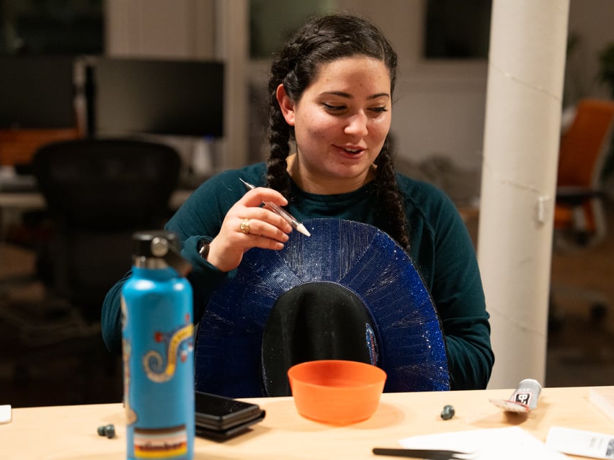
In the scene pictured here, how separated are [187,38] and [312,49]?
16.1 ft

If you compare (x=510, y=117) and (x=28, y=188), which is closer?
(x=510, y=117)

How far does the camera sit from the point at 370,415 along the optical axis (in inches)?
42.8

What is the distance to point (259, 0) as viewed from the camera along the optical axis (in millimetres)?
6598

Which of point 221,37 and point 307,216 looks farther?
point 221,37

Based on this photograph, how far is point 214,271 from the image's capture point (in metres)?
1.30

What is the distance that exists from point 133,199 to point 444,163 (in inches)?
89.1

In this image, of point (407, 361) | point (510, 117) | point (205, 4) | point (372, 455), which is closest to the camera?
point (372, 455)

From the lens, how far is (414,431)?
105cm

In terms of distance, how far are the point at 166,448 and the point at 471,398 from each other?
482mm

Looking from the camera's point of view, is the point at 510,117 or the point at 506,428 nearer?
the point at 506,428

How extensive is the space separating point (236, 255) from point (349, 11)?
585 mm

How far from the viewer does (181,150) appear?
5.05 metres

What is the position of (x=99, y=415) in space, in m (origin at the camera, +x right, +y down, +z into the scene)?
(-0.26, 0.24, 1.09)

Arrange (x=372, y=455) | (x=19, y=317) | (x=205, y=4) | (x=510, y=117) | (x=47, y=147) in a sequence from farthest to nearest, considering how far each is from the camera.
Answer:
(x=205, y=4) > (x=19, y=317) > (x=47, y=147) > (x=510, y=117) > (x=372, y=455)

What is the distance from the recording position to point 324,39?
147cm

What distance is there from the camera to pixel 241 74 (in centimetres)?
466

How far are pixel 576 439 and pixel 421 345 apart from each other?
0.34 meters

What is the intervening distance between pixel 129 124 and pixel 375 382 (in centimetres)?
322

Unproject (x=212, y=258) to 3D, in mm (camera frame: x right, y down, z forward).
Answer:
(-142, 43, 1288)

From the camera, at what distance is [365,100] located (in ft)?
4.65

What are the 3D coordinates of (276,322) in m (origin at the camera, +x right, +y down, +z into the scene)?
(-0.05, 0.14, 1.33)

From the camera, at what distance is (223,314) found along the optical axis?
4.50ft
